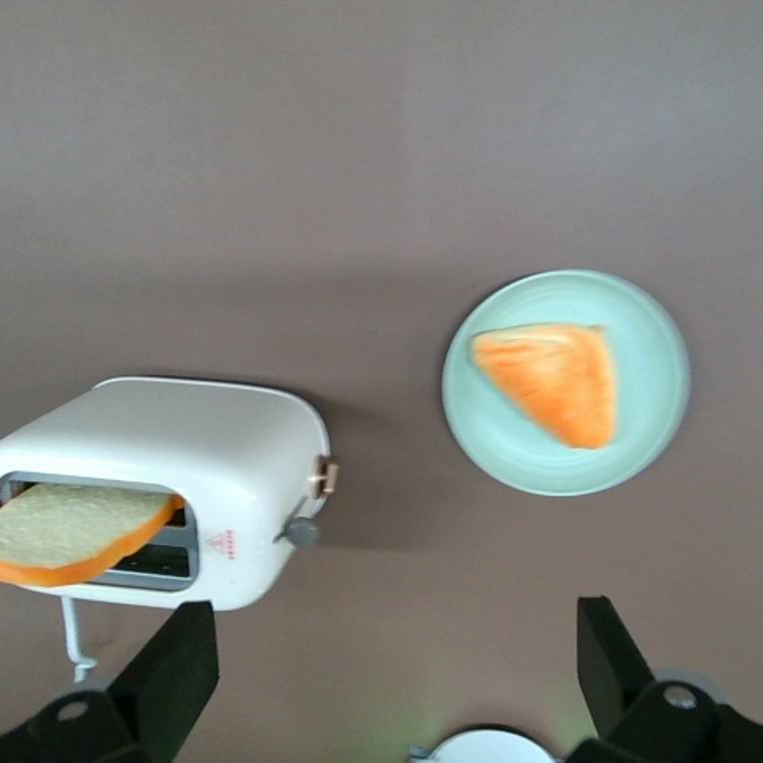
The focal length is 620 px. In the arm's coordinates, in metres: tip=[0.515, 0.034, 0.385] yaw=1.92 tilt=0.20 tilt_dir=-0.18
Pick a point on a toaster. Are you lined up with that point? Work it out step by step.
Toaster: pixel (240, 452)
Spot straight below the gripper: (475, 314)
Gap right in the picture ≈ -0.162 m
Gap up in the picture ≈ -0.077 m
Picture right, in the arm's axes = (cos(yaw), sin(yaw)) = (cos(1.92), sin(1.92)) = (-0.342, 0.940)
Picture up, in the arm's axes = (-sin(yaw), cos(yaw)) = (-0.940, -0.342)
Move = gap right · picture right + gap up · picture up = -0.162 · (-0.342, 0.940) + (-0.077) · (-0.940, -0.342) = (0.128, -0.126) m
Goal = tip + move = (0.515, 0.034) + (0.128, -0.126) = (0.643, -0.092) m
Length of the move = √(0.128² + (-0.126)²) = 0.180 m
Lined up (within 0.02 m)? 0.180 ≥ 0.02, so no
